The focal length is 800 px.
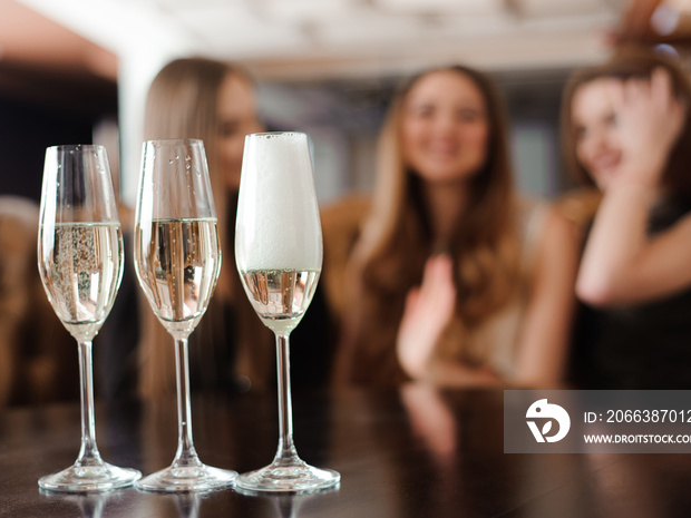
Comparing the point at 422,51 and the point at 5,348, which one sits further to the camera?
the point at 422,51

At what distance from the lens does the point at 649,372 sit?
78.9 inches

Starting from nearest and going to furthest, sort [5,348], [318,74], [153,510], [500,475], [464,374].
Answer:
[153,510], [500,475], [5,348], [464,374], [318,74]

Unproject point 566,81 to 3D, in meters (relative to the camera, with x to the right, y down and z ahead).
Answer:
(0.80, -0.64, 2.90)

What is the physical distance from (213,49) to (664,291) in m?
2.77

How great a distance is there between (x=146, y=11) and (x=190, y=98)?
2441 millimetres

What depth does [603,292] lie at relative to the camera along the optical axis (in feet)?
6.94

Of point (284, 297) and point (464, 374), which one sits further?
point (464, 374)

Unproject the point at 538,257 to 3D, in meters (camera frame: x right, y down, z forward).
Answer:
(0.52, 0.00, 2.16)

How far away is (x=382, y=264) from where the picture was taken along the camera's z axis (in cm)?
214

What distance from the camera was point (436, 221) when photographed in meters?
2.15

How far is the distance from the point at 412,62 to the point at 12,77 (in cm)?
197

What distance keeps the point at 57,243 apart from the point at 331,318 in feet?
5.05

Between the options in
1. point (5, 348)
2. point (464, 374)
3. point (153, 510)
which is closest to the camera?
point (153, 510)

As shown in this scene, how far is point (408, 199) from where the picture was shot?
2131mm

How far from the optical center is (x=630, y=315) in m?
2.08

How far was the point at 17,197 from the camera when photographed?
3.81 metres

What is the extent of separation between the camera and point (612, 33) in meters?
2.90

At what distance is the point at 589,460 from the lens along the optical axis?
0.63 metres

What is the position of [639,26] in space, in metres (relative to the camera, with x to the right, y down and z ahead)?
(0.93, -0.74, 2.54)

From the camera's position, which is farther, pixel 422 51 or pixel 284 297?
pixel 422 51

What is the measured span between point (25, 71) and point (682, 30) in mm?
3052

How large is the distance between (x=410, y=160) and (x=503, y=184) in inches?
10.0
